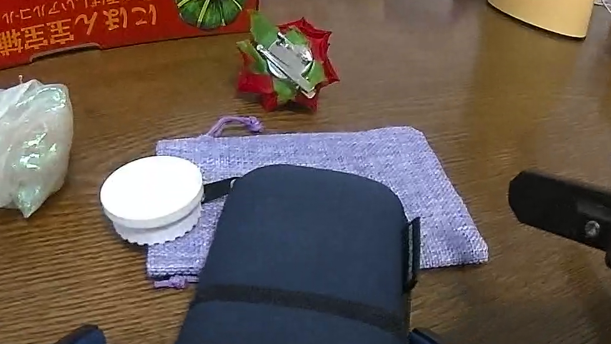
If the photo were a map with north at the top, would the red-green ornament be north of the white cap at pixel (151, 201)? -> Yes
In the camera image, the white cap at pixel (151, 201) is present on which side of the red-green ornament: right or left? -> Left
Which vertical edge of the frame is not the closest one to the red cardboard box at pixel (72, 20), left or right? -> Right
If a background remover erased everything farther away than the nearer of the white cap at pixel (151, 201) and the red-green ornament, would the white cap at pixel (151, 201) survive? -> Yes
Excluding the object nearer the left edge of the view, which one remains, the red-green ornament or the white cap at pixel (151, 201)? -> The red-green ornament
